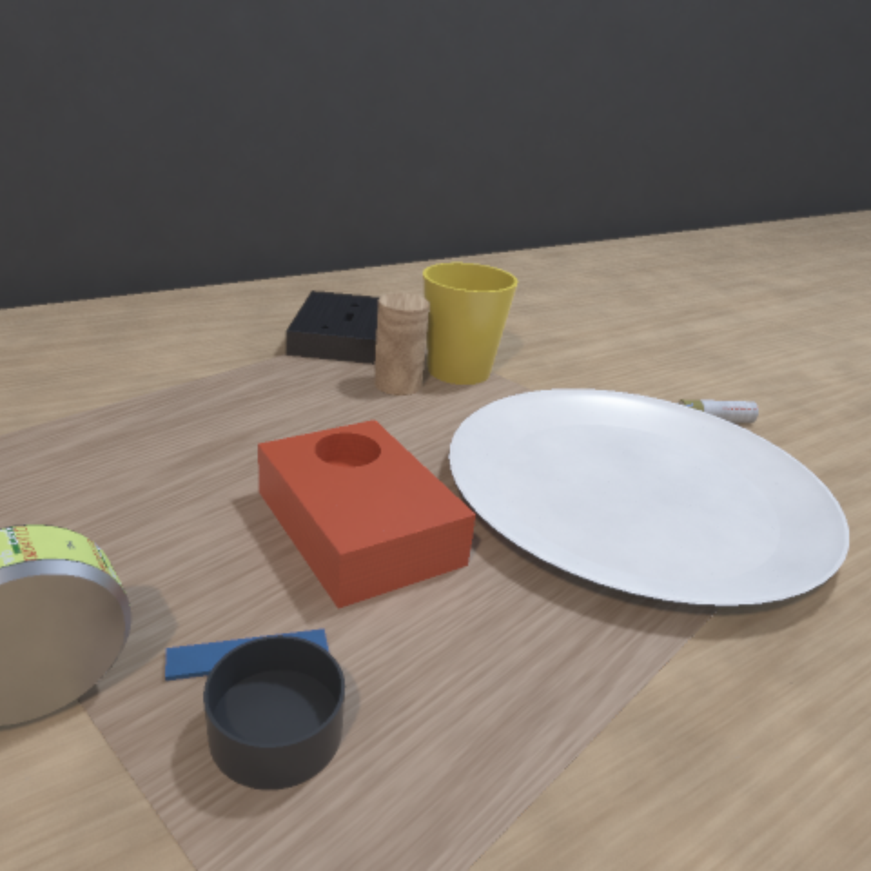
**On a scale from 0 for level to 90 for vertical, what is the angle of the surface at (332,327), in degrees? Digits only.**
2

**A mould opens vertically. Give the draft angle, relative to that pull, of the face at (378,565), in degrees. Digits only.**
0

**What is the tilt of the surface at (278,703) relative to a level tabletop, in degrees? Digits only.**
0

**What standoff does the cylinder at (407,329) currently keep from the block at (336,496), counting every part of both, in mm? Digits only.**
116

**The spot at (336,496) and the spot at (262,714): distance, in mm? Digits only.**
134

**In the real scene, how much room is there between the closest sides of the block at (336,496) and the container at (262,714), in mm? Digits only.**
52

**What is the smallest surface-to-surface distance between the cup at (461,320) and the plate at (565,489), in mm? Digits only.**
58

